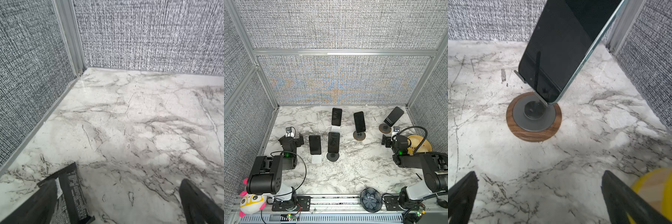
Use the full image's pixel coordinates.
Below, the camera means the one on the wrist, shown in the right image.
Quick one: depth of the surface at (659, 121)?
25.8 cm
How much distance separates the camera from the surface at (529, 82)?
15.2 cm
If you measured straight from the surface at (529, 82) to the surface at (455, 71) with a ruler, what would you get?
20.6 cm
